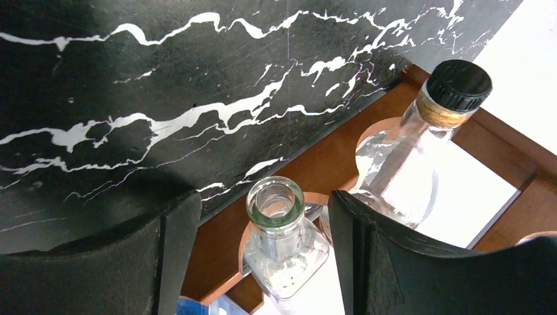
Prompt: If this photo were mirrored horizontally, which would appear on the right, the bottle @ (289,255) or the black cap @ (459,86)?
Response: the bottle

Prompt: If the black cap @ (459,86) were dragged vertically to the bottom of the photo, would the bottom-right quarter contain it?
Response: yes

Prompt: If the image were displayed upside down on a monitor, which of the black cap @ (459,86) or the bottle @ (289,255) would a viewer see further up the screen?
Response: the bottle

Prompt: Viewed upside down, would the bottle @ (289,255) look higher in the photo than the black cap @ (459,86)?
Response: yes

